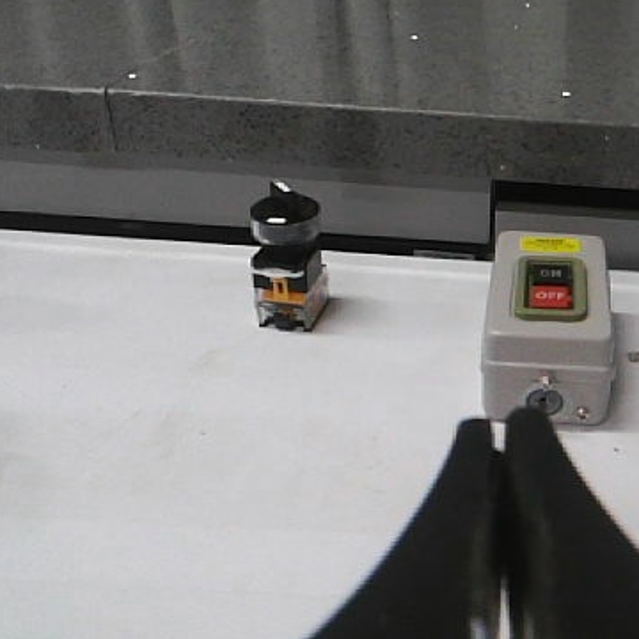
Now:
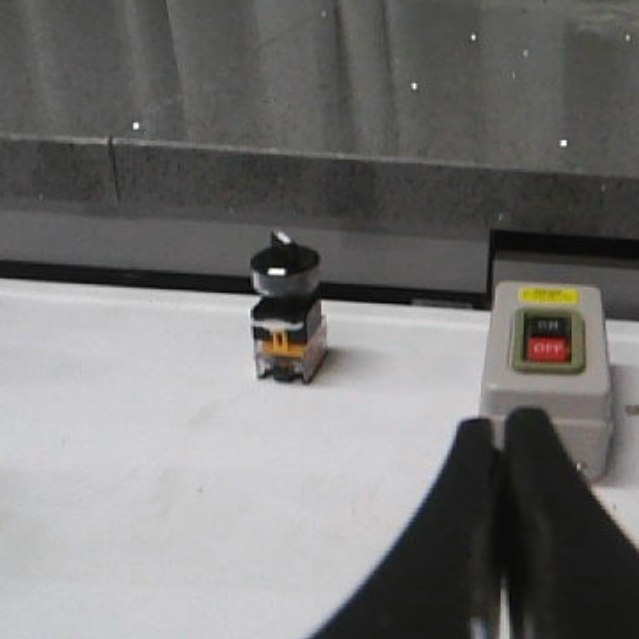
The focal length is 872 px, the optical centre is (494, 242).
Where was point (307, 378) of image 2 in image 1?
[309, 326]
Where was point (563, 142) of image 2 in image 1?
[566, 93]
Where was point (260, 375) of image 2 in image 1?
[261, 322]
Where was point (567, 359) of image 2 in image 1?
[569, 306]
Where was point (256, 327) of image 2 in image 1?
[256, 275]
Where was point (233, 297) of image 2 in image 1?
[234, 247]
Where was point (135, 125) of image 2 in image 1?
[132, 75]
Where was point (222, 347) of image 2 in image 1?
[223, 295]
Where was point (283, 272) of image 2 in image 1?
[282, 221]
